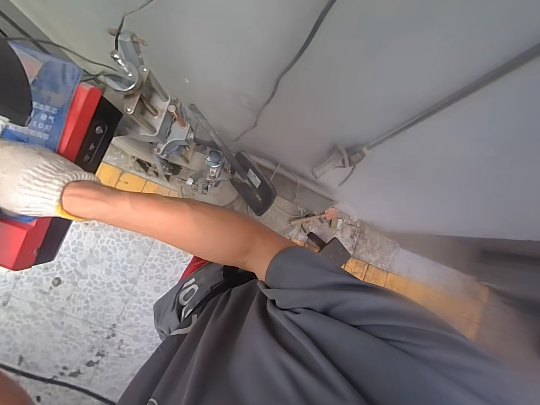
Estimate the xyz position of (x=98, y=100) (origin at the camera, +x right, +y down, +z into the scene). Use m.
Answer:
(-0.270, -0.161, 0.370)

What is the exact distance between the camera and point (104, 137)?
42.4cm

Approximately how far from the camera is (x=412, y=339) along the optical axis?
199mm

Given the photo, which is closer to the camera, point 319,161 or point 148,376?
point 148,376

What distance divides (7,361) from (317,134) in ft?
6.593

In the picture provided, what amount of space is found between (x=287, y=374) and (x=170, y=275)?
1.391m

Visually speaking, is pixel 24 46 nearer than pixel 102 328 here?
Yes

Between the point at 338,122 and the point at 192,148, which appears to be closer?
the point at 338,122

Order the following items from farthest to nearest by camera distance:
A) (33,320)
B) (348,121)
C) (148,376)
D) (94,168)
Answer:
(33,320), (348,121), (94,168), (148,376)

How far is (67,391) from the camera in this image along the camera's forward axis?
4.358ft

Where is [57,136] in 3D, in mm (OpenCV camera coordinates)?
(-311, -98, 345)

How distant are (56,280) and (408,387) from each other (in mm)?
1827

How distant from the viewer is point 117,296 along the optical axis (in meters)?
1.401

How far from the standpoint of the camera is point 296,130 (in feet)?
3.045

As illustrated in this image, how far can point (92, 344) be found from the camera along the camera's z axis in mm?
1364

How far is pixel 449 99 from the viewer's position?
1.412 feet

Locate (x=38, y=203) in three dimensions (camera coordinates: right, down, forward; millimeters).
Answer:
(-257, 1, 261)

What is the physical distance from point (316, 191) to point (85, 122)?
974 millimetres

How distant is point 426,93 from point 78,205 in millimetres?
621

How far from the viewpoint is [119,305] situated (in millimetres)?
1397

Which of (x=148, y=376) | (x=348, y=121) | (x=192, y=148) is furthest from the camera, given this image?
(x=192, y=148)

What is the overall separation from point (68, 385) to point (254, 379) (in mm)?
1790

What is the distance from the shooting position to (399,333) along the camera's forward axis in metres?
0.208
